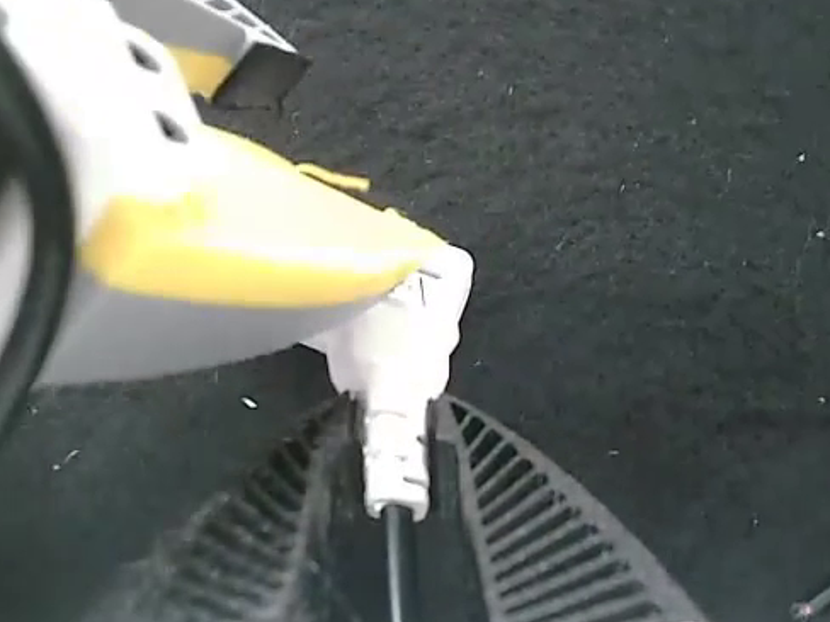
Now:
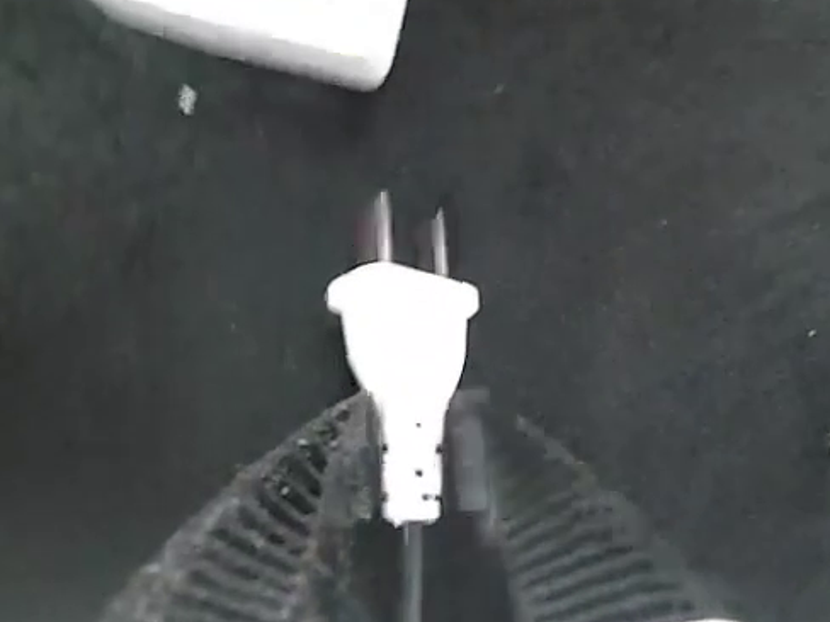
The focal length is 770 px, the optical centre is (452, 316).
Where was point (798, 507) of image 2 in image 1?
out of view
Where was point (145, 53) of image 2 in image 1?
[226, 385]
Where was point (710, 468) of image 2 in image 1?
out of view
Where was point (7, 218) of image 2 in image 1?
[126, 518]
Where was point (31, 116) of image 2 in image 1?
[146, 440]
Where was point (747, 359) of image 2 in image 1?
[710, 552]
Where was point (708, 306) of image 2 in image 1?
[668, 513]
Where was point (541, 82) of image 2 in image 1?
[507, 364]
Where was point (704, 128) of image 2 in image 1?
[631, 379]
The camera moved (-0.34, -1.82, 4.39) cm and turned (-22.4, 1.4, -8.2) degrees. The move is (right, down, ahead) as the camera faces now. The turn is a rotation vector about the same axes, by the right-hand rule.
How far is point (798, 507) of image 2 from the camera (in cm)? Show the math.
In image 1: out of view, so can't triangulate
Estimated depth ≈ 14.8 cm
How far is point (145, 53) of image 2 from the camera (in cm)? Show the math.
In image 1: (226, 385)
Lens distortion: small
With the camera's turn undone = (226, 385) rotated by (22.4, -1.4, 8.2) degrees = (208, 39)
Shift in x = 208 - 145 = 63 px
Pixels from centre = 208 - 452 = -244 px
Depth = (focal length × move right - pixels from centre × move ahead) / shift = (770 × (-0.34) - (-244) × 4.39) / 63 = (-261.8 - (-1071.16)) / 63 = 809.36 / 63 = 12.8 cm
